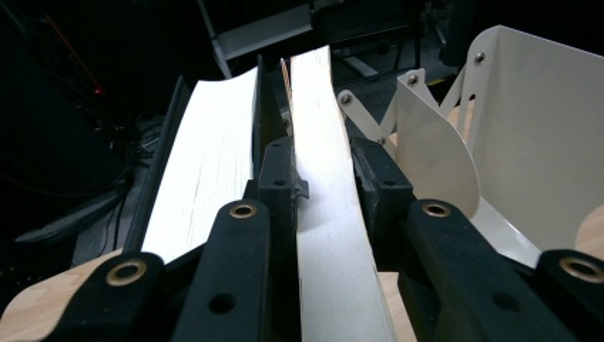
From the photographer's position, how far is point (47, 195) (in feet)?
4.21

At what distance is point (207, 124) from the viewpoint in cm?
14.3

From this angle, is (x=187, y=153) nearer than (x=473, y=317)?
No

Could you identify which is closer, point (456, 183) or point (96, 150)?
point (456, 183)

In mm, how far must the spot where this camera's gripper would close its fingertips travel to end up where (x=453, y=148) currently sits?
123

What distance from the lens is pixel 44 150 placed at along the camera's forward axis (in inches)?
47.80

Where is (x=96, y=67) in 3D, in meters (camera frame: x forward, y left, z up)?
(1.583, 1.057, 0.532)

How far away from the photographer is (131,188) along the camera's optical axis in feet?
4.86

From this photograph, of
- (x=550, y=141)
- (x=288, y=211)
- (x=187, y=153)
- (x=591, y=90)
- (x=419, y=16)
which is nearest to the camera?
(x=288, y=211)

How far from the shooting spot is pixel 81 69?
154.9 cm

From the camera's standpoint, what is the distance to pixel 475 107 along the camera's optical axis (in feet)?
0.87

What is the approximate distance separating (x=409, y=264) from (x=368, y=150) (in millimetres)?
39

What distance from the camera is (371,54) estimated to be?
75.98 inches

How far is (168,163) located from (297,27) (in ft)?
6.06

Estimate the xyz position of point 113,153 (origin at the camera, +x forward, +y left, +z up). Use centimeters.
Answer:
(136.7, 83.4, 7.7)

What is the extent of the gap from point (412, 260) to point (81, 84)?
6.074 ft

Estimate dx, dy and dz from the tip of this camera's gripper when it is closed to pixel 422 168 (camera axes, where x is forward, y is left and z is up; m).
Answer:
(0.135, -0.087, 0.008)

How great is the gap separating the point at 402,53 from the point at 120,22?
4.696 ft

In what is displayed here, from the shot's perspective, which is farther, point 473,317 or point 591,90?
point 591,90

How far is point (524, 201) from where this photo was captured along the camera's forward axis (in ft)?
0.87

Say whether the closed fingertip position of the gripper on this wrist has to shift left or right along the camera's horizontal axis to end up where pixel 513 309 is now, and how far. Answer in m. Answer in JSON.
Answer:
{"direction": "right", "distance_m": 0.025}

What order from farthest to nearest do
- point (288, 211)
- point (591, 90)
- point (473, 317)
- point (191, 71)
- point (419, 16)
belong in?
1. point (191, 71)
2. point (419, 16)
3. point (591, 90)
4. point (288, 211)
5. point (473, 317)

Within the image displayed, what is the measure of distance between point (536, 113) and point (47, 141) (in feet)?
5.01

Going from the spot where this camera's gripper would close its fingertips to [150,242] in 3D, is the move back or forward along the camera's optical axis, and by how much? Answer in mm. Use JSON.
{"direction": "back", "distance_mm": 21}

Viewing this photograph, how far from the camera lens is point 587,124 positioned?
0.19m

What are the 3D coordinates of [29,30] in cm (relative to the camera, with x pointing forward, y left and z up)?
(134.4, 118.9, 61.3)

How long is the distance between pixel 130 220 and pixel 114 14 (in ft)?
2.93
